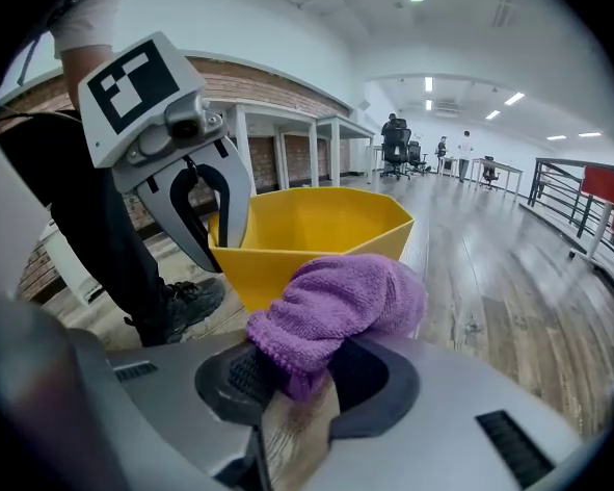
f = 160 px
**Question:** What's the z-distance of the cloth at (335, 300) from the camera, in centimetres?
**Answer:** 7.8 centimetres.

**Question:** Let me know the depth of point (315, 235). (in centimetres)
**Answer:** 30.3 centimetres.

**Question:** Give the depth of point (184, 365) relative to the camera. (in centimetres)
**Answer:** 4.1 centimetres.

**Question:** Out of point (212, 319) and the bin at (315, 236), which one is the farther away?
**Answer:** Point (212, 319).

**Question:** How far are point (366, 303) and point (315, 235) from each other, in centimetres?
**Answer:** 23.5 centimetres.

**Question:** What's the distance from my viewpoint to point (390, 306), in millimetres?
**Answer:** 77 millimetres.

